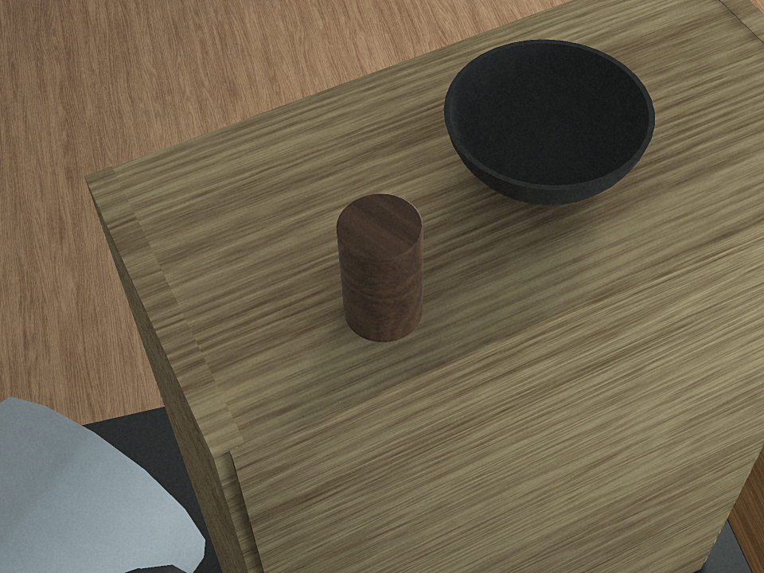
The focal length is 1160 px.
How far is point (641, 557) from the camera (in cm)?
93.7
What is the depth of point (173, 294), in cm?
57.4
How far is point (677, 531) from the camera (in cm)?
93.0
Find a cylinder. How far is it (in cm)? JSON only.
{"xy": [381, 267], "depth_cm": 50.5}
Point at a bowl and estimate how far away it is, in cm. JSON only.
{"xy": [548, 120], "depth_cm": 63.2}
